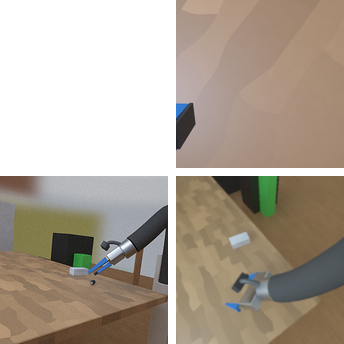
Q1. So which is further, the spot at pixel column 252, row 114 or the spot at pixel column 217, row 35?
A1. the spot at pixel column 217, row 35

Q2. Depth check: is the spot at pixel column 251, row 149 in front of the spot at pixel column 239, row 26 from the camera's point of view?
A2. yep

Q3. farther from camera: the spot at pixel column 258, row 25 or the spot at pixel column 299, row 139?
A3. the spot at pixel column 258, row 25

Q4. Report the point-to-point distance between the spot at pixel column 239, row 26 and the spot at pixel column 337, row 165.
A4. 0.137 m

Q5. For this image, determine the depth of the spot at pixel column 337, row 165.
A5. 0.151 m

